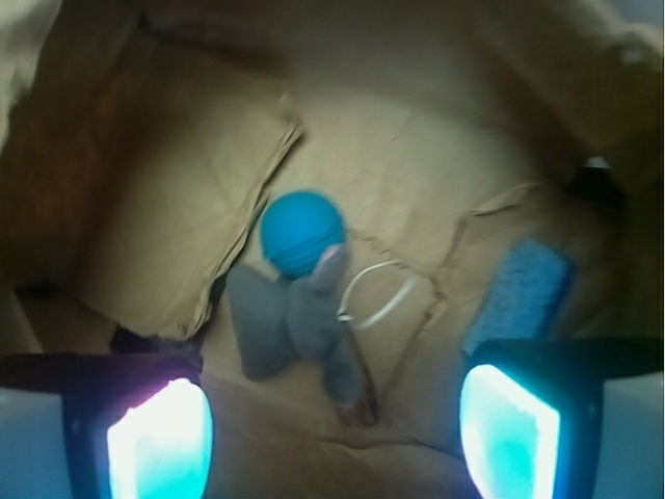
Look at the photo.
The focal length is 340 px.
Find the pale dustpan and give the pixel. This image doesn't seem to have a pale dustpan in it.
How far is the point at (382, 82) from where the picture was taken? about 17.8 cm
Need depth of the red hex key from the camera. I don't see the red hex key anywhere in the frame.
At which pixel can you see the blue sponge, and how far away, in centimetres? (520, 295), 15.8 cm
